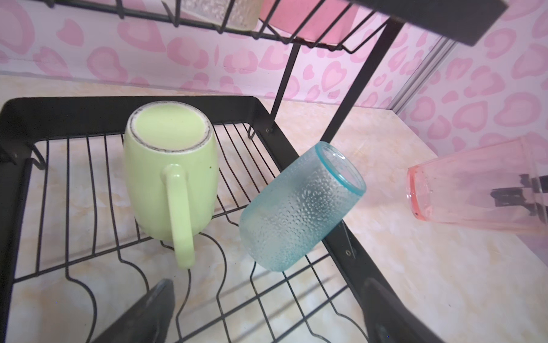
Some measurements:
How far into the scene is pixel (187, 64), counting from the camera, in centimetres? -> 40.1 cm
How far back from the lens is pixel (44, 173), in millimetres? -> 218 mm
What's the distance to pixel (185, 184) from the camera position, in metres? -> 0.143 m
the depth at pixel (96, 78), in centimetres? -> 36.1 cm
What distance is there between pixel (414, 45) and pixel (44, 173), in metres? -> 0.792 m
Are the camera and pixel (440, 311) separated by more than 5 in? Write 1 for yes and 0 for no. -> 1
